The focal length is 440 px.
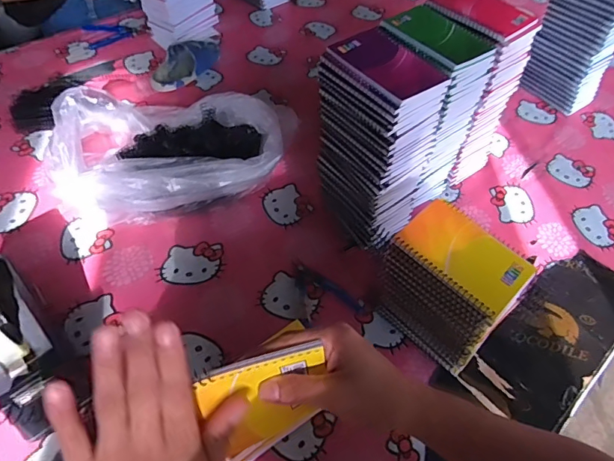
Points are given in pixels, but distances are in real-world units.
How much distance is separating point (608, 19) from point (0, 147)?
111.7 cm

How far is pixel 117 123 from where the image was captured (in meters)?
0.84

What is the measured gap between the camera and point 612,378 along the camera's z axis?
4.795ft

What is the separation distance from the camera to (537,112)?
2.870 feet

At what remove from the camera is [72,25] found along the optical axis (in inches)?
43.89

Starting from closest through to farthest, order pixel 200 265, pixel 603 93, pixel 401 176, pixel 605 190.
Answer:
pixel 401 176, pixel 200 265, pixel 605 190, pixel 603 93

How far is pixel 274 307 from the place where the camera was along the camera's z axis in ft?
2.10

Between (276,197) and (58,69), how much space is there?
592 millimetres

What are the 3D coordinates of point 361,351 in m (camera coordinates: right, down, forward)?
(0.044, 0.091, 0.345)

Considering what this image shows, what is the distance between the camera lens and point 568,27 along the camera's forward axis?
787 mm

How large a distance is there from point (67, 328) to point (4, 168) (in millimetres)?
361

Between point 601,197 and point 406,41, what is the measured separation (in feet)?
1.61

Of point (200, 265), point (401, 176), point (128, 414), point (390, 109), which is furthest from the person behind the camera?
point (200, 265)

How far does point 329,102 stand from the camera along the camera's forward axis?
1.842ft

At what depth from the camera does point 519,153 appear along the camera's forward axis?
81.0 centimetres

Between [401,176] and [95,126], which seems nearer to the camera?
[401,176]

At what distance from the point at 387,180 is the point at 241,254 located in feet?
0.85

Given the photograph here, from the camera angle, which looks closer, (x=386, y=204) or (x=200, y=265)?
(x=386, y=204)

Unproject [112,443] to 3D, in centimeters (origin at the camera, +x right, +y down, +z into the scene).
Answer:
(-11.9, 13.2, 30.4)

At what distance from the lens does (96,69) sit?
0.99 m

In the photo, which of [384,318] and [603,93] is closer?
[384,318]

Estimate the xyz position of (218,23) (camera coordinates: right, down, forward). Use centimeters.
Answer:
(-21.2, -51.2, 109.2)

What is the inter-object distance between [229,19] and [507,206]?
0.82m
